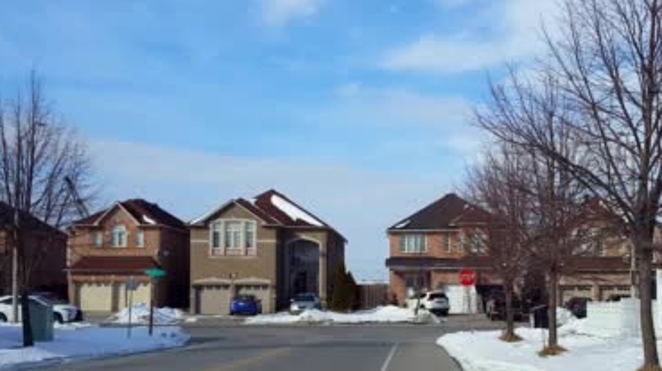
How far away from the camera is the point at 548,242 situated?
1055 inches

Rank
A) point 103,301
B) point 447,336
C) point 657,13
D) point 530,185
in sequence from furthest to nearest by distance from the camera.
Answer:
point 103,301
point 447,336
point 530,185
point 657,13

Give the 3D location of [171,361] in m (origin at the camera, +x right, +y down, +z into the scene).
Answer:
(-4.48, 4.93, 30.54)

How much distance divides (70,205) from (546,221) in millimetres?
16675

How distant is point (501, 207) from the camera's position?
33.1m

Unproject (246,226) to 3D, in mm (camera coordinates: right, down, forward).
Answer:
(-6033, 2954, 78053)

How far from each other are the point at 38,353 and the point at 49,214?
18.2ft

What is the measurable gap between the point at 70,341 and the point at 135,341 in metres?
2.89

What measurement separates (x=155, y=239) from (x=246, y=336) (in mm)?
32368

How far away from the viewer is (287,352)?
34.9m

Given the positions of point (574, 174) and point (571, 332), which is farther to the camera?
point (571, 332)

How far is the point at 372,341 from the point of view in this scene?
43.5 metres

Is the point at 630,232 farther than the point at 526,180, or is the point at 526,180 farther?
the point at 526,180

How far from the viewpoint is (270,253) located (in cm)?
7756

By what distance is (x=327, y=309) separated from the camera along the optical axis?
7709 centimetres

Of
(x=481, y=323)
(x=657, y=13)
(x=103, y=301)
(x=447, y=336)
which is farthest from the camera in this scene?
(x=103, y=301)

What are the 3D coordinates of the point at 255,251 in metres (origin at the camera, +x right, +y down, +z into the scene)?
(-5.37, 4.74, 77.80)

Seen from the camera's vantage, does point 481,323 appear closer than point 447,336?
No

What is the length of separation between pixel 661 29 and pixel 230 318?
57.5 metres

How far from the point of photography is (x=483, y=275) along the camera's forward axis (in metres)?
47.2

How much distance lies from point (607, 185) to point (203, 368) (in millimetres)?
12465

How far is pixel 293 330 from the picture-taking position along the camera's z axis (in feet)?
182

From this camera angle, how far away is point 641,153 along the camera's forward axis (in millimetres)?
18011
